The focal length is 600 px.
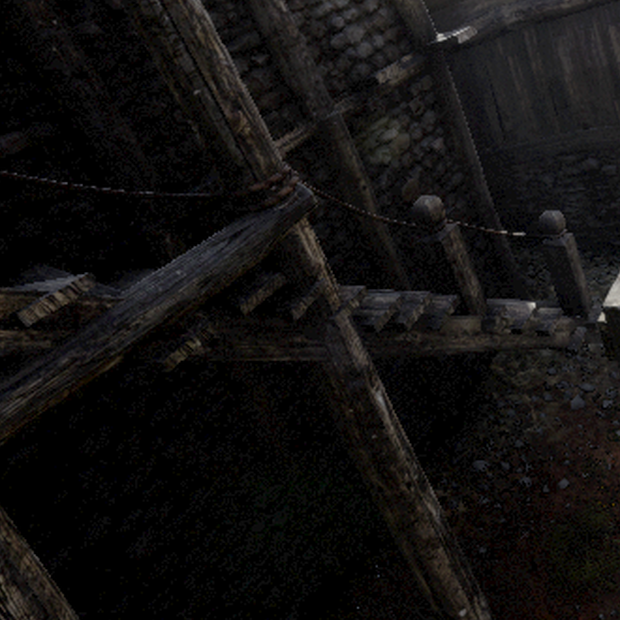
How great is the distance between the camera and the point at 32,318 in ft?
9.39

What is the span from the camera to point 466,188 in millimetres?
8927

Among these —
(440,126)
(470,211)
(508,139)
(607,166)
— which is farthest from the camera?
(508,139)

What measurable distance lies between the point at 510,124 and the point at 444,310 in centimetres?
767

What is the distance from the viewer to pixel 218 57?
3.48 metres

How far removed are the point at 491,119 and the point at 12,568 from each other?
1072cm

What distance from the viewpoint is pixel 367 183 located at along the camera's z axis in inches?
283

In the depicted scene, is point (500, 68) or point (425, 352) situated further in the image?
point (500, 68)

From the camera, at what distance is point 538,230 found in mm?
11806

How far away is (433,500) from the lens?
4.89m

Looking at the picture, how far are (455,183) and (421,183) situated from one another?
91cm

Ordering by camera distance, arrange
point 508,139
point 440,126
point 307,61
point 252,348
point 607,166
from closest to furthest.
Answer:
point 252,348 < point 307,61 < point 440,126 < point 607,166 < point 508,139

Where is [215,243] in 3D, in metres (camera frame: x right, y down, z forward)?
(-0.54, -0.42, 3.59)

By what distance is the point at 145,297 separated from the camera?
10.8ft

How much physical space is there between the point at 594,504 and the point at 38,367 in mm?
6502

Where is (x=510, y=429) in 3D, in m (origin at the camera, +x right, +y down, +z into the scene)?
(2.81, 1.59, 8.42)

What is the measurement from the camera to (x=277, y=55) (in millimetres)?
6381

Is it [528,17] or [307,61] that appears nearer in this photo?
[307,61]

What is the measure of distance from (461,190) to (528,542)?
478 cm

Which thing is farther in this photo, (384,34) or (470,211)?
(470,211)

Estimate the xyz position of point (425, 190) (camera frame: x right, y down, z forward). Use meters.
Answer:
(1.64, -1.71, 8.17)

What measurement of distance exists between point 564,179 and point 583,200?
0.52 metres

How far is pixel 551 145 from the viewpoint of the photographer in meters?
10.6
